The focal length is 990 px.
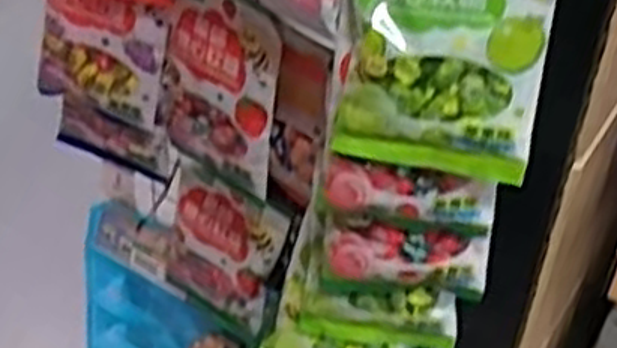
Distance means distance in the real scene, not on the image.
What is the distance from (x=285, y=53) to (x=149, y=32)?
160mm

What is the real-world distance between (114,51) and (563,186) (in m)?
0.41

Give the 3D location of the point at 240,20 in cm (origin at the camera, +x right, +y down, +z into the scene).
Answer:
(-5.5, -12.5, 80.9)

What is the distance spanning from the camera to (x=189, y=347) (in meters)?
1.16

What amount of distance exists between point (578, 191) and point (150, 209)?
0.47 m

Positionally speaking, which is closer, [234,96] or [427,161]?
[427,161]

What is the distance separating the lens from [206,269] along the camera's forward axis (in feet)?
3.35

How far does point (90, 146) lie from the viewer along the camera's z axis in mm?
1005

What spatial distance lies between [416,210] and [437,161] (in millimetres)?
55

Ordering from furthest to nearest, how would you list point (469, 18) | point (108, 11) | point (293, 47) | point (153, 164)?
point (153, 164)
point (108, 11)
point (293, 47)
point (469, 18)

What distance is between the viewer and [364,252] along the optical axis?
783mm

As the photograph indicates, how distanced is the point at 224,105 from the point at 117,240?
33.3 cm

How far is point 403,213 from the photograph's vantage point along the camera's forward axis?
74.4cm

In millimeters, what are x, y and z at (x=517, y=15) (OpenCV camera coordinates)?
(132, -100, 644)

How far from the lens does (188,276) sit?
105.0cm

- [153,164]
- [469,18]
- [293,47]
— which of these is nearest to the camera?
[469,18]

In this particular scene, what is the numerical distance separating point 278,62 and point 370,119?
134 millimetres

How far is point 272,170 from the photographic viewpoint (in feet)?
2.87

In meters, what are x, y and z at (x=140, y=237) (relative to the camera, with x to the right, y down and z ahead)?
(-0.188, 0.071, 1.099)

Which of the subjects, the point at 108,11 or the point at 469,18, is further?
the point at 108,11

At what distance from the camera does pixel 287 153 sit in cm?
85.4

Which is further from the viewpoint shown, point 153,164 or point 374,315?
point 153,164

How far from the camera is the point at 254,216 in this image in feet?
3.13
